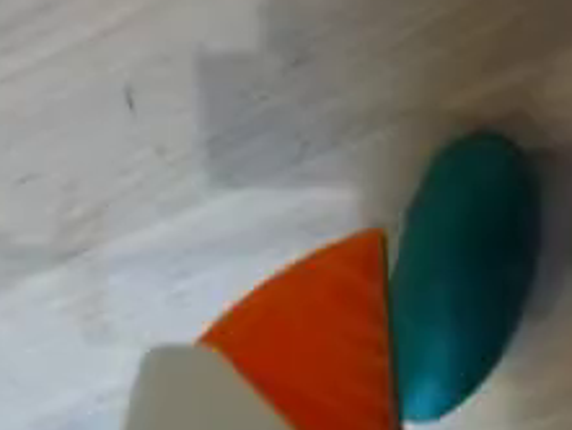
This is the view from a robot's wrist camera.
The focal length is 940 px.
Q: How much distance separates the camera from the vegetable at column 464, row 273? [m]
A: about 0.219 metres
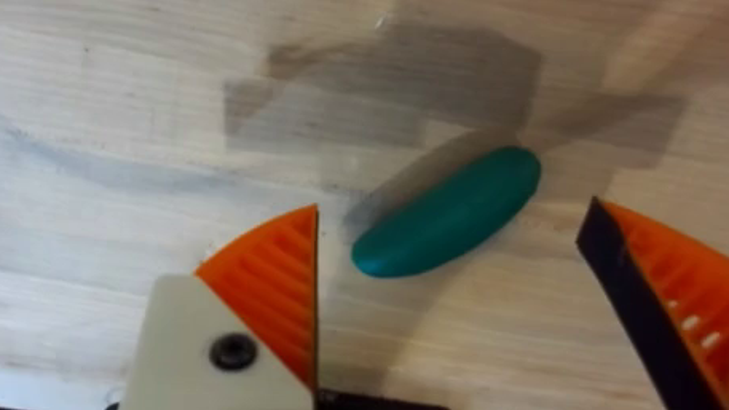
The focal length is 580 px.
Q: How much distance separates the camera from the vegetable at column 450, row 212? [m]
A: about 0.249 metres
